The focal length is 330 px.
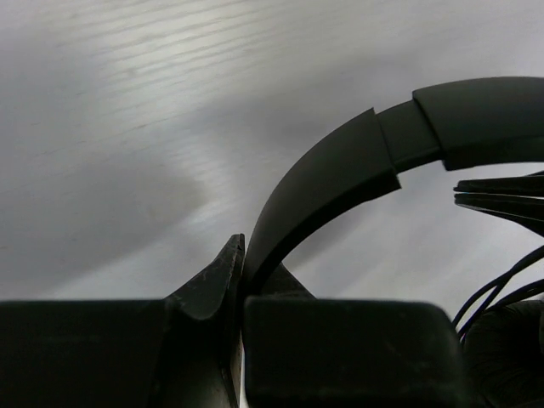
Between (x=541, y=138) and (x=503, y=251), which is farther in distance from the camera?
(x=503, y=251)

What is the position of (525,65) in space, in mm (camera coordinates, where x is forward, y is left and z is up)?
(282, -222, 121)

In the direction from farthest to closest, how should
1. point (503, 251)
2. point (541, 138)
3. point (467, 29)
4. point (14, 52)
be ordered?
point (503, 251), point (467, 29), point (14, 52), point (541, 138)

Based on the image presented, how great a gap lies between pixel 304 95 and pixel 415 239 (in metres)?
0.170

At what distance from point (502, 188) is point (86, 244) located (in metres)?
0.185

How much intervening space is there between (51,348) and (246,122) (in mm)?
156

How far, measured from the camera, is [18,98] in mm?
126

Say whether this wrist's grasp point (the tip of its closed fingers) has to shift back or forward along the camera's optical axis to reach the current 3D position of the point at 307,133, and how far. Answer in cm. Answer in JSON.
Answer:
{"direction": "forward", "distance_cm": 4.7}

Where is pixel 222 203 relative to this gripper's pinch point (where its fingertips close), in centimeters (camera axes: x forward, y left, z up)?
(3.4, 1.8, 1.9)

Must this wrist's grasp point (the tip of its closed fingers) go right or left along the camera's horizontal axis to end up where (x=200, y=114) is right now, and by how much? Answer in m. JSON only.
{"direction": "left", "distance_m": 0.027}

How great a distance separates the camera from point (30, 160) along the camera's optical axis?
13.4cm

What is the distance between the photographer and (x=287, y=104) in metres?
0.184

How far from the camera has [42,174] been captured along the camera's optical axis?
0.138 m

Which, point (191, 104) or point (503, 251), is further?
point (503, 251)

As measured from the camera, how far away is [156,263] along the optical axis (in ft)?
0.577

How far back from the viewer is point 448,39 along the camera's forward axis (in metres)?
0.228

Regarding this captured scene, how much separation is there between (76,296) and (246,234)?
0.092m

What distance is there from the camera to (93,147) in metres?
0.144

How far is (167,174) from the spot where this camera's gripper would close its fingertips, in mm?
56

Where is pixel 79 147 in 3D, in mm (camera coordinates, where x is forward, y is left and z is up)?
(142, 80, 26)

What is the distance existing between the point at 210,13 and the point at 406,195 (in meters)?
0.191

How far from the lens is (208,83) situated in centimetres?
16.0

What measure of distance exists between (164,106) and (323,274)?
0.158m

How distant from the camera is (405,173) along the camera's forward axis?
0.251 metres

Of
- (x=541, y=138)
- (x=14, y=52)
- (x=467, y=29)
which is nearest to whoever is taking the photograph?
(x=541, y=138)

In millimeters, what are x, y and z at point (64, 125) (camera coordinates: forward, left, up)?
(136, 83, 34)

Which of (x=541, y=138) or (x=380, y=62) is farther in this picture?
(x=380, y=62)
